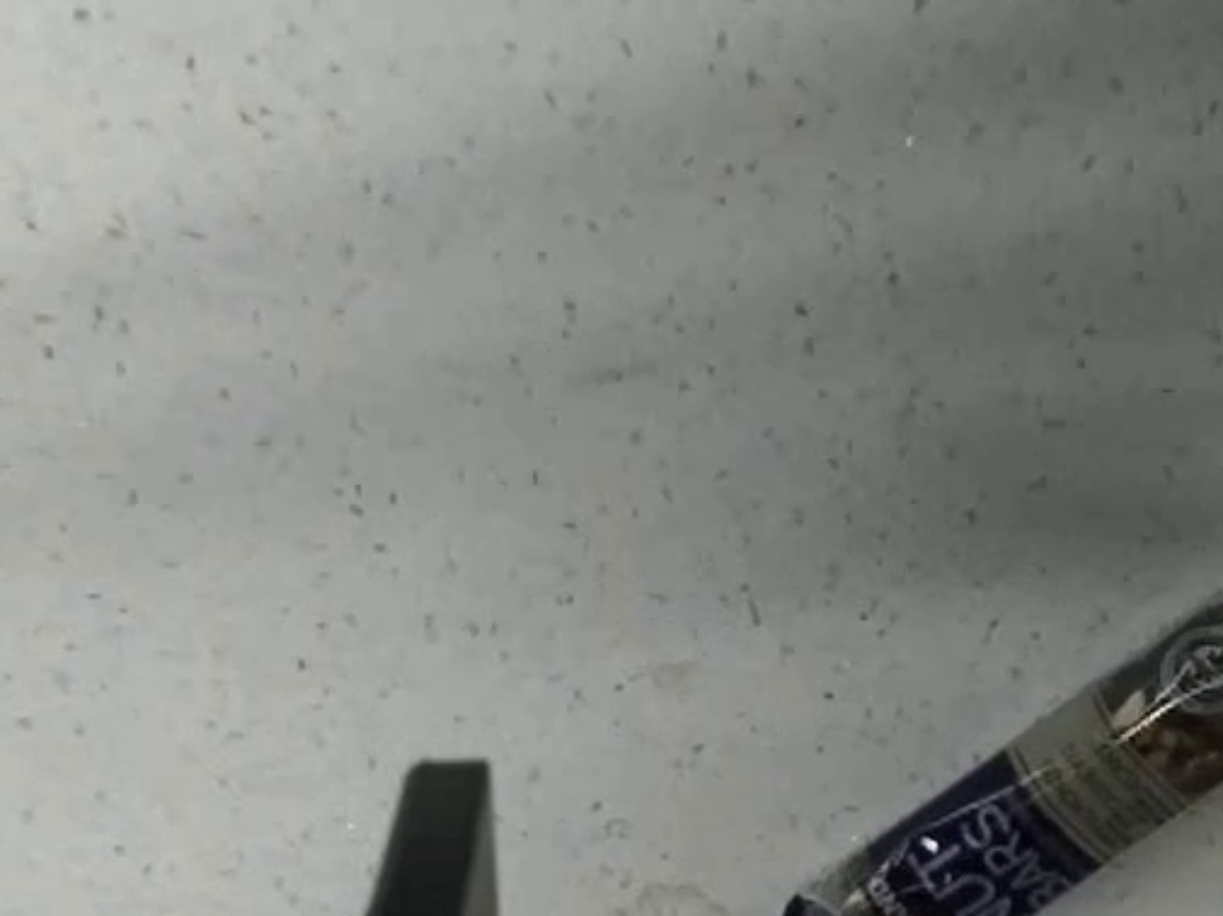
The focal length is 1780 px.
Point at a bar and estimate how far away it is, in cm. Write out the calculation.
Position in the image: (1098, 783)
Edges: (1059, 703), (1149, 835)
Apparent span = sqrt((1149 - 1059)^2 + (835 - 703)^2) = 160 px
Physical span ≈ 3.4 cm
Distance from the camera = focal length * physical span / apparent span = 1780 * 3.4 / 160 = 37.8 cm
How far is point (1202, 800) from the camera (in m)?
0.40
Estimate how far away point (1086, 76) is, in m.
0.32
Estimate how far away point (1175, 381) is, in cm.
35.1
